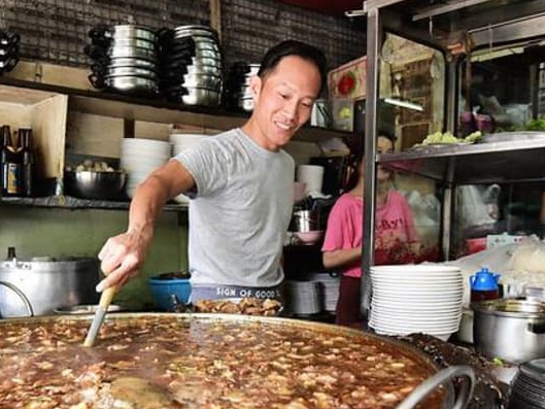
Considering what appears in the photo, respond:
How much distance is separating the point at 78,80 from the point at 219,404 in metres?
3.59

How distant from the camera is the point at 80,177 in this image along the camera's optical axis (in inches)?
142

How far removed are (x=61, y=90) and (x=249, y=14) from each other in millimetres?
2260

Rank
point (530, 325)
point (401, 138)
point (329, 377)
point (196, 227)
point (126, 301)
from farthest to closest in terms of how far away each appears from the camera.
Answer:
point (126, 301) → point (401, 138) → point (196, 227) → point (530, 325) → point (329, 377)

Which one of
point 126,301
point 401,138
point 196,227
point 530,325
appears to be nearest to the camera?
point 530,325

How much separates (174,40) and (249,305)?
238cm

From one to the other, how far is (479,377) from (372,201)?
6.59 ft

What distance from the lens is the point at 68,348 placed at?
1.68m

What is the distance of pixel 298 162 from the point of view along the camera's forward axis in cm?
588

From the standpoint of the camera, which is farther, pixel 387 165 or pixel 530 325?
pixel 387 165

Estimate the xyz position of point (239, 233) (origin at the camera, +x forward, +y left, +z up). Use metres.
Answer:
(3.01, 0.18, -0.15)

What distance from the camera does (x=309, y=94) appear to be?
303cm

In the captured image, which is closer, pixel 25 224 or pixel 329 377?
pixel 329 377

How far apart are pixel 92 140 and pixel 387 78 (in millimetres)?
2239

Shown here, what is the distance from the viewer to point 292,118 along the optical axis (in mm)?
3044

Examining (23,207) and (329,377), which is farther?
(23,207)

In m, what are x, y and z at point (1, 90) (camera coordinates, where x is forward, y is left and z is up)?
(3.54, 1.74, 0.74)

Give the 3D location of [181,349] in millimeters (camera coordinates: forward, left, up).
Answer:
(1724, 281, -447)

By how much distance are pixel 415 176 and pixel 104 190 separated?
196cm

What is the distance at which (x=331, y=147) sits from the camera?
6031 millimetres

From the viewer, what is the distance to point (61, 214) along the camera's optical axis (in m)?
4.22

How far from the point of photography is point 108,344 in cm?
176

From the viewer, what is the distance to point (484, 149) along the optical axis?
10.3 feet
